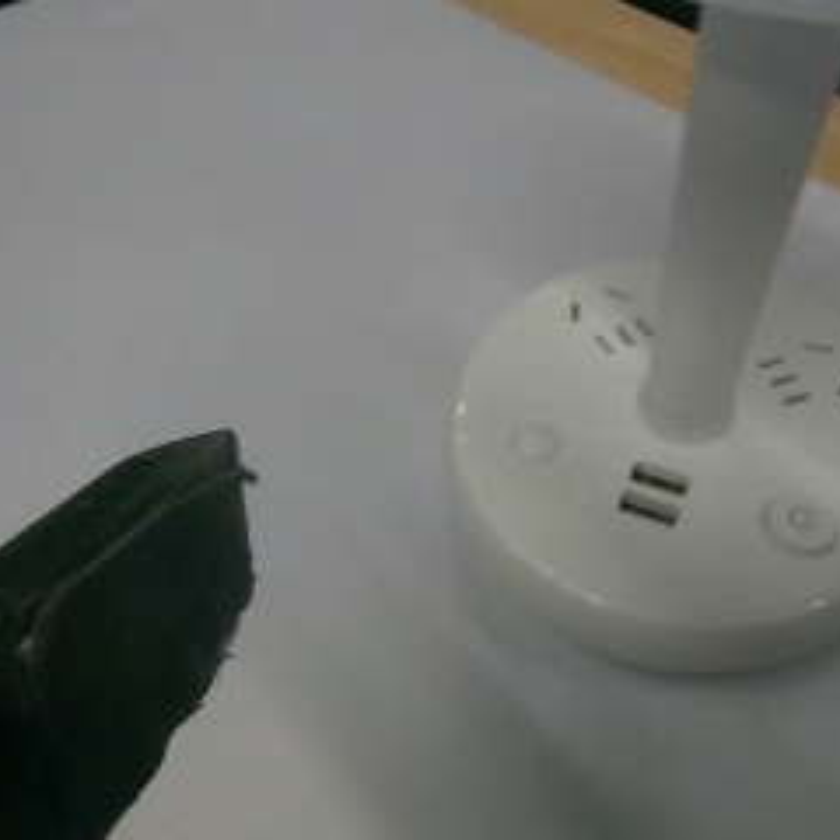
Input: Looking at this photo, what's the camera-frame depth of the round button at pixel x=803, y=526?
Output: About 16.5 centimeters.
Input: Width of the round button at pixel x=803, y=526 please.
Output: About 1.5 centimeters.
